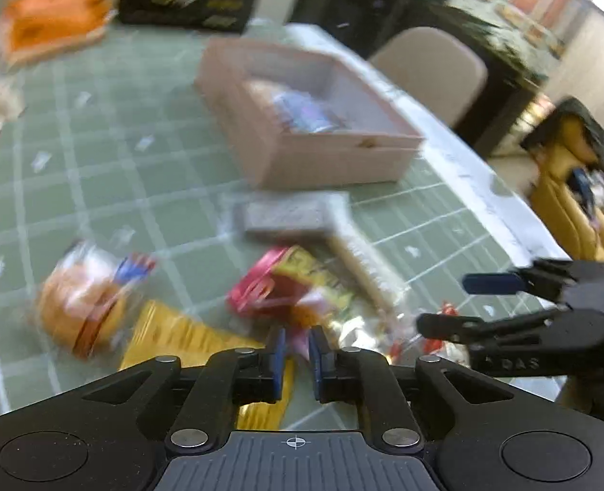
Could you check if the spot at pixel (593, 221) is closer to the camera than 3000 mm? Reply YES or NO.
YES

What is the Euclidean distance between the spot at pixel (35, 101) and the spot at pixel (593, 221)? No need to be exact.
About 2373 mm

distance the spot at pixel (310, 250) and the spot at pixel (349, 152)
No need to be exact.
About 105 mm

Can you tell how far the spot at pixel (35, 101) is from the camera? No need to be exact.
About 278 mm

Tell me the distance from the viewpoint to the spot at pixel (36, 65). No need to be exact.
About 312 mm

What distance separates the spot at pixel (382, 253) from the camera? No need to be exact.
About 331 mm

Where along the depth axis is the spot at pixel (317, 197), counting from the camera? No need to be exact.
About 304 mm

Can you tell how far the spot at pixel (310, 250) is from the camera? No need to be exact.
About 295 mm

